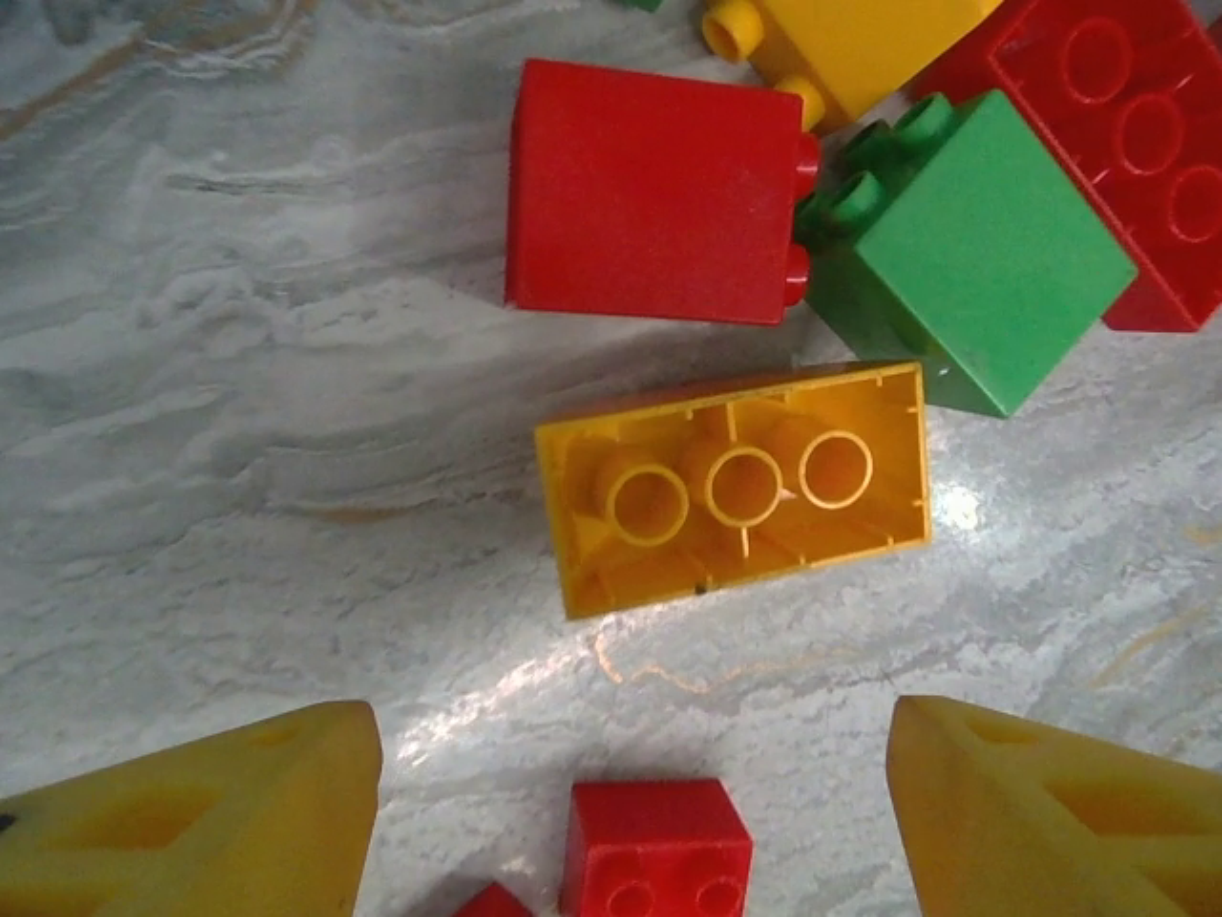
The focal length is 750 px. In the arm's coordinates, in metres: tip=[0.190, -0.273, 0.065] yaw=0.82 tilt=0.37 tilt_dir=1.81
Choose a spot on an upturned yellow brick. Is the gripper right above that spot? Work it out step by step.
Upturned yellow brick: pixel (736, 486)
Where the gripper would land: (575, 607)
Gap right in the picture: about 0.024 m
Gap up in the picture: about 0.025 m
Picture right, in the arm's axes = (cos(yaw), sin(yaw)) = (cos(0.82), sin(0.82)) = (0.682, 0.731)
Picture up, in the arm's axes = (-sin(yaw), cos(yaw)) = (-0.731, 0.682)
Move = gap right * picture right + gap up * picture up = 0.024 * (0.682, 0.731) + 0.025 * (-0.731, 0.682) = (-0.002, 0.035) m
Goal = tip + move = (0.190, -0.273) + (-0.002, 0.035) = (0.188, -0.238) m
Length of the move = sqrt((-0.002)^2 + 0.035^2) = 0.035 m
Lined up (within 0.02 m)? 0.035 >= 0.02, so no
